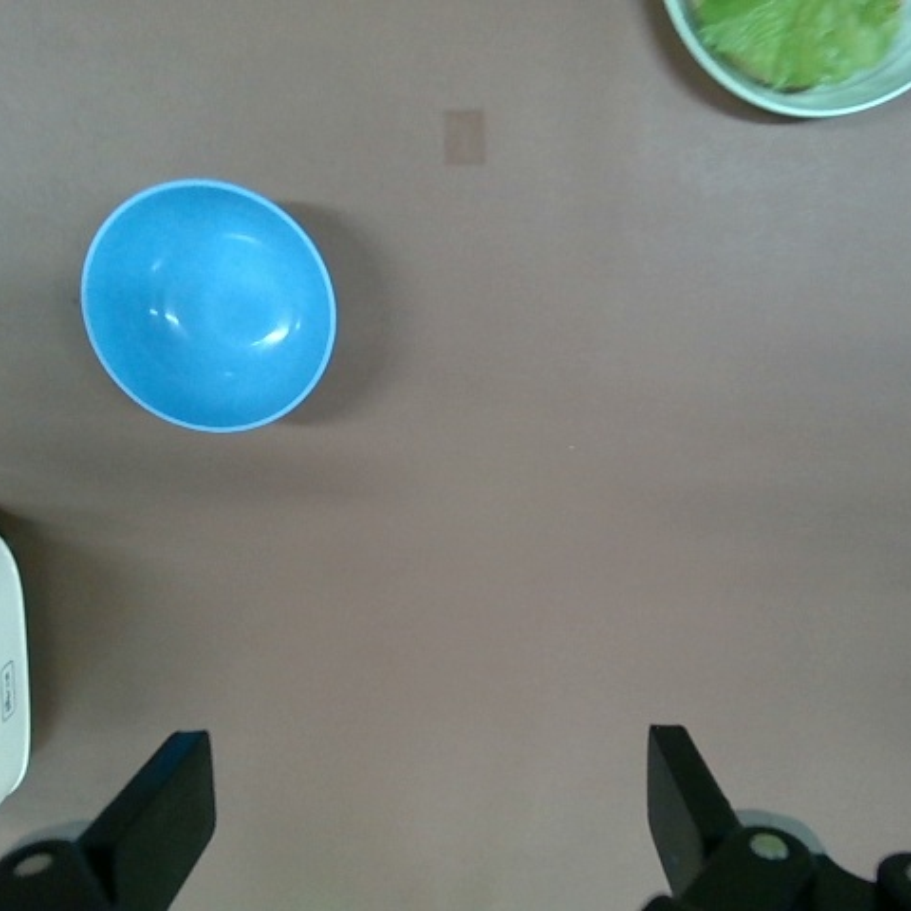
Does the blue bowl @ column 209, row 306 have a width smaller than 20cm? (Y/N)
Answer:
Y.
Without touching the camera, which way should the blue bowl @ column 209, row 306 be moved sideways so that it's centred horizontally in the frame?
Answer:
Right.
